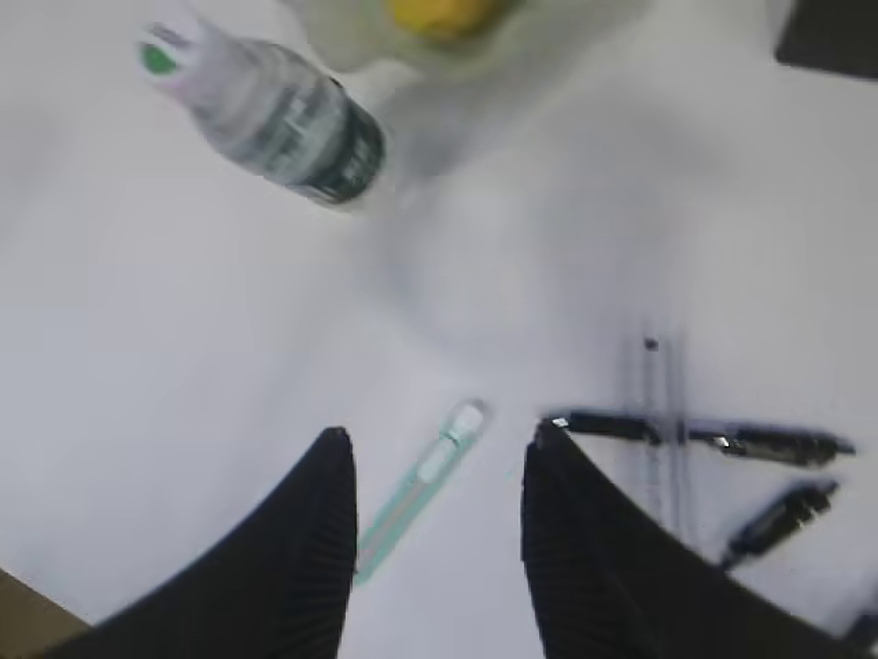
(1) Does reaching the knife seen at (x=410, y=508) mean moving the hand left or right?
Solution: left
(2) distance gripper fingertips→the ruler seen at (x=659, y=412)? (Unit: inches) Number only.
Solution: 10.2
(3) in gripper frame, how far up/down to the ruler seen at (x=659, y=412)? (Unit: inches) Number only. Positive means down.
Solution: 4.9
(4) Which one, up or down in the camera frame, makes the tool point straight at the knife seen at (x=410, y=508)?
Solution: down
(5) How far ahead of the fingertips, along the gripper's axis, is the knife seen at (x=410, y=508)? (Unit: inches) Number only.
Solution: 8.0
